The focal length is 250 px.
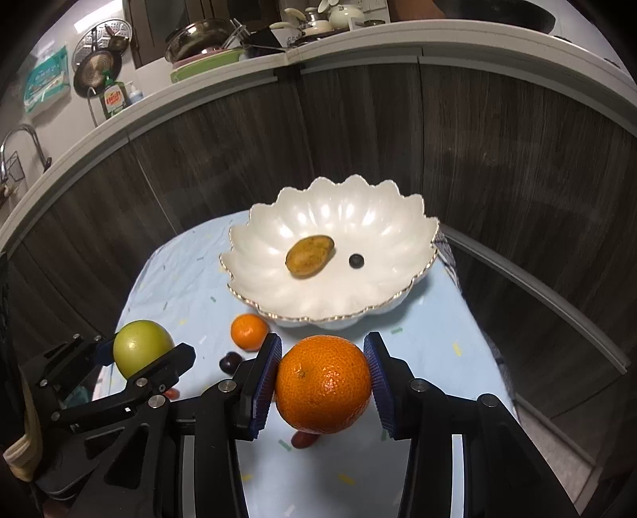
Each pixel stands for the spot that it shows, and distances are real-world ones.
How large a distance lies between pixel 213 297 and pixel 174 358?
24.1 cm

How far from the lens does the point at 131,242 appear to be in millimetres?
474

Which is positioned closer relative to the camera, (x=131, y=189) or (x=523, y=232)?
(x=523, y=232)

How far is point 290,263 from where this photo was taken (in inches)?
12.45

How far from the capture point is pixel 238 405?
0.070 meters

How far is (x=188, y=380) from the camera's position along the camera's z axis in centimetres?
25.7

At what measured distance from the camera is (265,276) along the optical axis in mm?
341

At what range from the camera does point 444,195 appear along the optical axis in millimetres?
400

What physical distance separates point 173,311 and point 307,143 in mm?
574

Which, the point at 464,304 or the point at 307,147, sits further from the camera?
the point at 307,147

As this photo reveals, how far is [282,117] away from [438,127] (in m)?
0.423

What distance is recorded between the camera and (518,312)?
37.1cm

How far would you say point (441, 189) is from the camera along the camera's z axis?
0.397 m

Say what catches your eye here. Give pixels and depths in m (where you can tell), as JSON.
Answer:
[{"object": "grey bar", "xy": [537, 290]}, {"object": "dark berry", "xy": [356, 260], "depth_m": 0.327}, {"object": "bowl", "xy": [378, 222], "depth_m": 0.372}, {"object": "yellow-brown fruit", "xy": [309, 255], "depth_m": 0.315}, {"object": "dark plum", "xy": [230, 363], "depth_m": 0.246}, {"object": "red fruit", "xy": [303, 439], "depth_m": 0.185}]

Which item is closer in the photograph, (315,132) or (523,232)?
(523,232)

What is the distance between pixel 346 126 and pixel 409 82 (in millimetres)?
209

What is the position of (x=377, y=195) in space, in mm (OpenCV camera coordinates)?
(89, -125, 372)

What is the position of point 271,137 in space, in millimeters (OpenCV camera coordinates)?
(-135, -365, 575)
